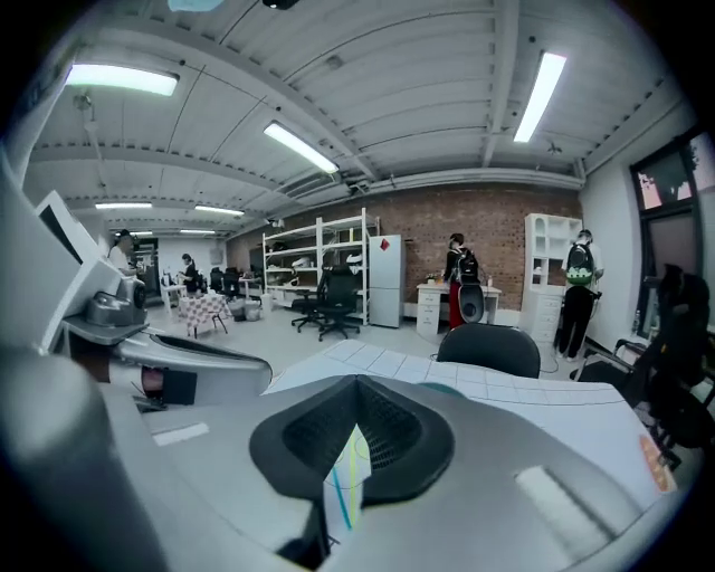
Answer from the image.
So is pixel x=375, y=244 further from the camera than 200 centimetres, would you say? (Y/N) Y
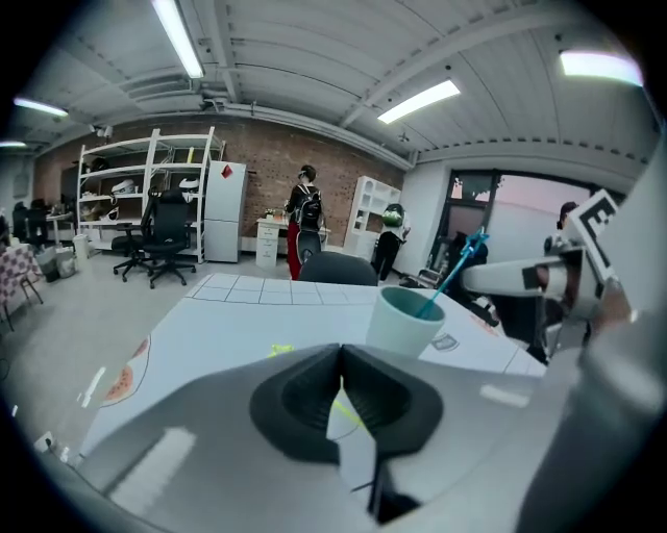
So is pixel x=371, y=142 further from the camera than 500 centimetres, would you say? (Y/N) N
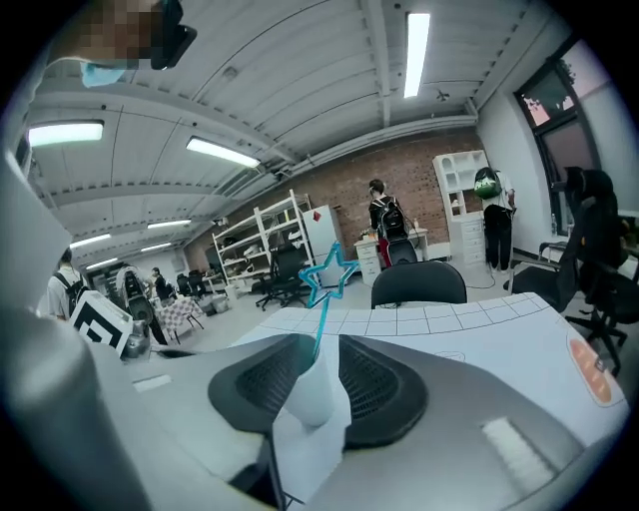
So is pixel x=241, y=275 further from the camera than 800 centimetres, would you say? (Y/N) N
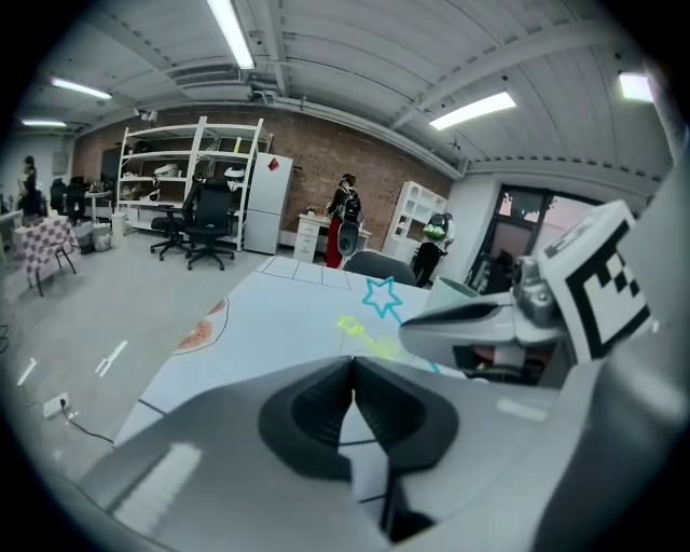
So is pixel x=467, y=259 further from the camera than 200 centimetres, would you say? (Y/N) Y
